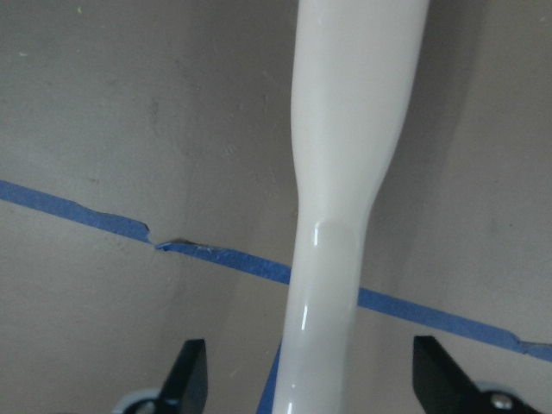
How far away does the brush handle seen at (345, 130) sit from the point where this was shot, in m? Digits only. 0.130
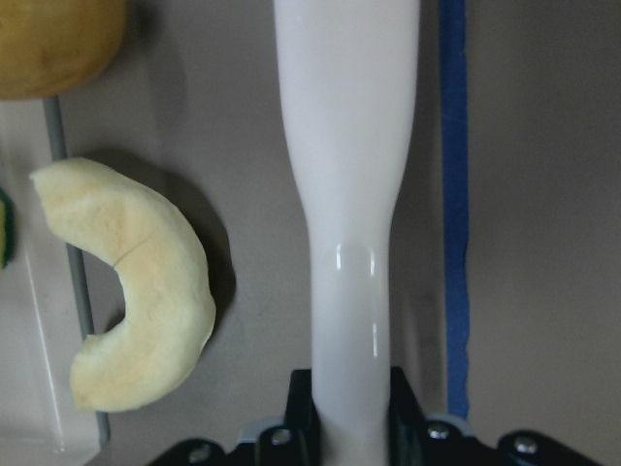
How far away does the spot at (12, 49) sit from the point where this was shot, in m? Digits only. 0.130
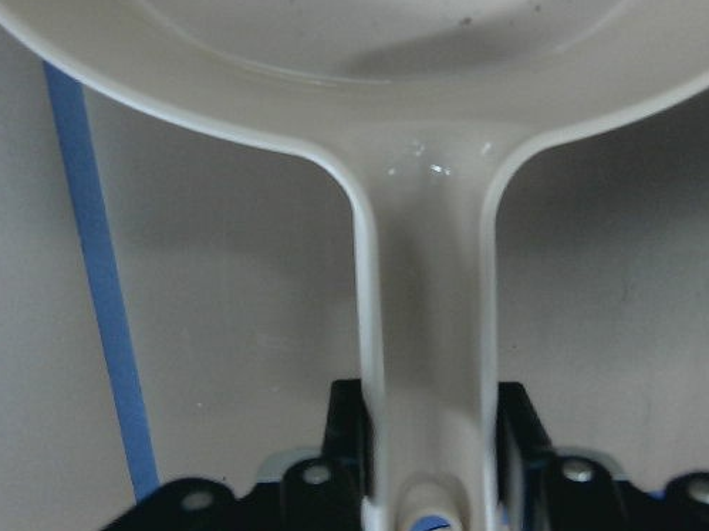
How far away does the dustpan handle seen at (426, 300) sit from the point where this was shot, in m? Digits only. 0.160
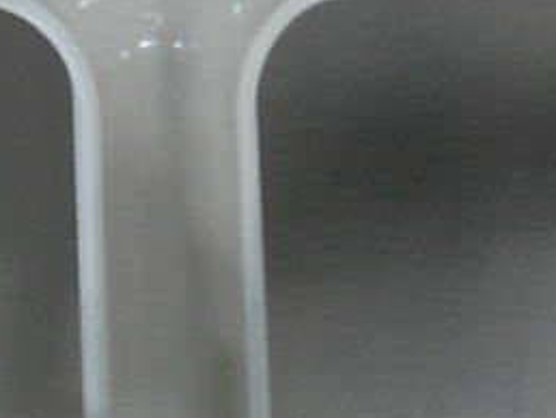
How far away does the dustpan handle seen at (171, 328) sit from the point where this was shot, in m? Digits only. 0.167
